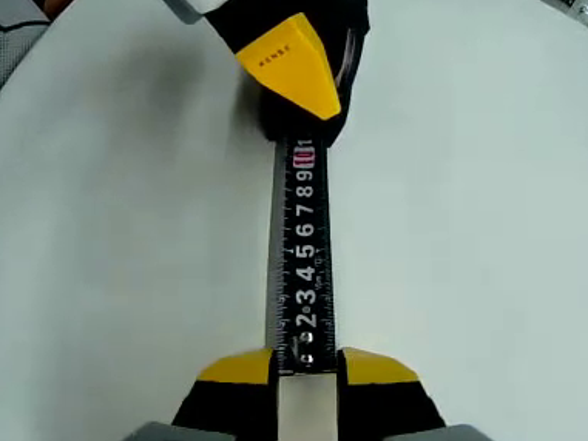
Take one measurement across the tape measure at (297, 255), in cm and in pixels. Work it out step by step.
Real span ~ 2.4 cm
Edges: (274, 256), (331, 255)
Apparent span = sqrt((331 - 274)**2 + (256 - 255)**2) = 57 px
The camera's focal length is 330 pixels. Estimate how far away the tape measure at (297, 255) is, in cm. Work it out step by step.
Distance = focal length * real span / apparent span = 330 * 2.4 / 57 = 13.9 cm
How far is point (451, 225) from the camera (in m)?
0.170
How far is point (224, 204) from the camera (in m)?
0.159
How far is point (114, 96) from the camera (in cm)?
18.6
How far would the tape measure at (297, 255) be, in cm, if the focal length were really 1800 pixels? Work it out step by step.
Distance = focal length * real span / apparent span = 1800 * 2.4 / 57 = 75.8 cm
